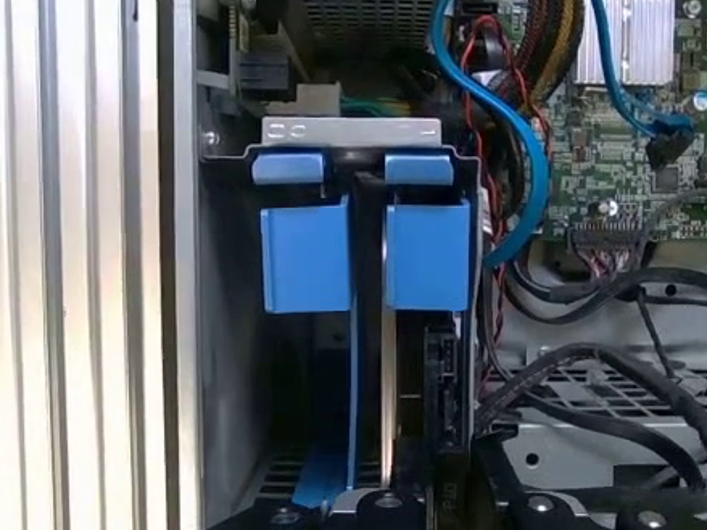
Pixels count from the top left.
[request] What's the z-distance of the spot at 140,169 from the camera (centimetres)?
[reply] Looks like 31.4 centimetres.
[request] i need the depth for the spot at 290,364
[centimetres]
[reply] 29.4 centimetres, roughly.
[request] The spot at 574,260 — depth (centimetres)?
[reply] 29.3 centimetres from the camera.
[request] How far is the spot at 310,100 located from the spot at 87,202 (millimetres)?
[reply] That's roughly 160 millimetres.
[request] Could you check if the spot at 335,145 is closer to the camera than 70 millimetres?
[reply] no
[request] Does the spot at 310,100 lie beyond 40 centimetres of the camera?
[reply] no
